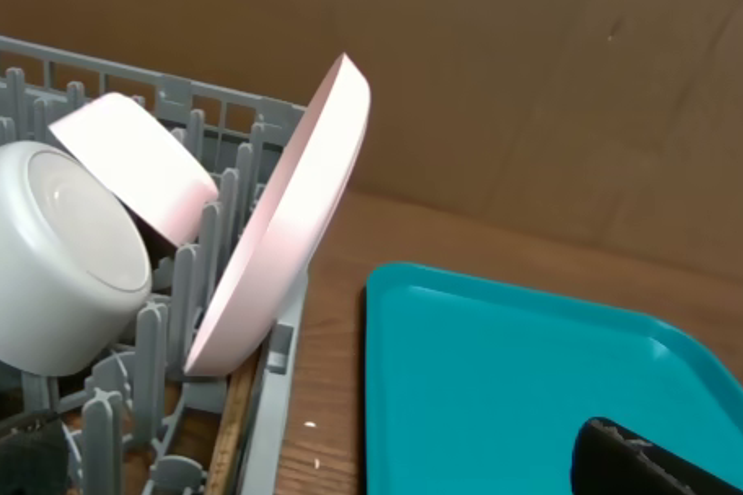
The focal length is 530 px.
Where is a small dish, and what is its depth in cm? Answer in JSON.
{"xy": [294, 210], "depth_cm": 21.3}
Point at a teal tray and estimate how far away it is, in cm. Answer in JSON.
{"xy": [501, 362], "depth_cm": 39.5}
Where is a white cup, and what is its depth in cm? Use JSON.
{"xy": [21, 241], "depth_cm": 21.0}
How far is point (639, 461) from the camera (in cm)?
7.7
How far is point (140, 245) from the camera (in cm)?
29.0
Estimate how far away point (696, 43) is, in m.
0.506
